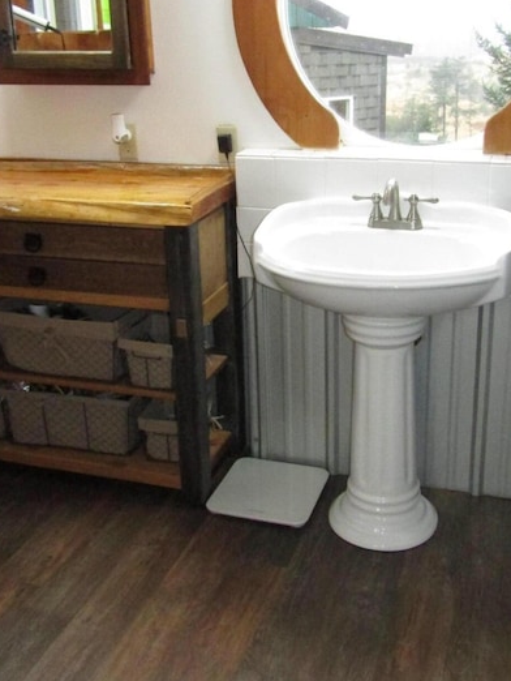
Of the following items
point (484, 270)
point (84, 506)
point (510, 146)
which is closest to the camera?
point (484, 270)

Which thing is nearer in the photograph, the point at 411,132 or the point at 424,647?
the point at 424,647

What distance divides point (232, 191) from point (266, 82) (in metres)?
0.33

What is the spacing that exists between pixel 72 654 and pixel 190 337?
805 mm

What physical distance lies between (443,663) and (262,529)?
2.10ft

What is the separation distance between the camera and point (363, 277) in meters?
1.62

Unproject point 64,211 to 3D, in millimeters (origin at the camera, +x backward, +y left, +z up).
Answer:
(-2018, 510, 346)

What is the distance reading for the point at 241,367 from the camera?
243cm

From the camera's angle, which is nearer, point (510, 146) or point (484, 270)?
point (484, 270)

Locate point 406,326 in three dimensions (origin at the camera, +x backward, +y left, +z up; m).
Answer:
(-1.88, -0.38, 0.04)

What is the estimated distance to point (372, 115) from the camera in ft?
7.02

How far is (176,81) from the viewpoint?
2251 mm

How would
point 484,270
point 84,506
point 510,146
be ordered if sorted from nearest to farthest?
point 484,270, point 510,146, point 84,506

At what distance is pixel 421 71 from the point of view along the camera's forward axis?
2030 millimetres

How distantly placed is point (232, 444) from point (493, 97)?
1338mm

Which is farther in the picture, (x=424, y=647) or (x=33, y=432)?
(x=33, y=432)

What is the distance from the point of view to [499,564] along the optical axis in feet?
6.60

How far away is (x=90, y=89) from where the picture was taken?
236cm

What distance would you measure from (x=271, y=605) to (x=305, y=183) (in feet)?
3.71

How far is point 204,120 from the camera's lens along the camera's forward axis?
227 centimetres

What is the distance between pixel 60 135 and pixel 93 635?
1515mm

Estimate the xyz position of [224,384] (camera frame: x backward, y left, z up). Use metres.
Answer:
(-2.43, 0.10, -0.14)

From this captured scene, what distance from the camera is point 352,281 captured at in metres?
1.63
